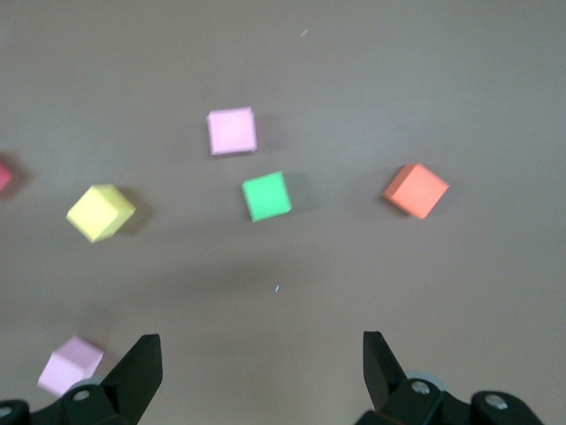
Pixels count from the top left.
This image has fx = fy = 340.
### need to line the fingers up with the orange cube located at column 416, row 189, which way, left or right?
Pretty sure it's right.

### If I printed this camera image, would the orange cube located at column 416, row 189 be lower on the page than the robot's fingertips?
No.

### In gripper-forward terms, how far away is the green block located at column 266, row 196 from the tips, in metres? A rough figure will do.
Roughly 0.37 m ahead of the tips.

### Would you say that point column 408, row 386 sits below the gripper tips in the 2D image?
Yes.

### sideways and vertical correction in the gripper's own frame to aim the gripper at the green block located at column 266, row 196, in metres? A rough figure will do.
Move 0.01 m left and 0.04 m up.

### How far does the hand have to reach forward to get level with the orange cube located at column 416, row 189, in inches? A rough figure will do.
Still 14 in.

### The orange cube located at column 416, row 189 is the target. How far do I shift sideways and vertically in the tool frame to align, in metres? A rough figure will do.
You'd move 0.21 m right and 0.05 m up.

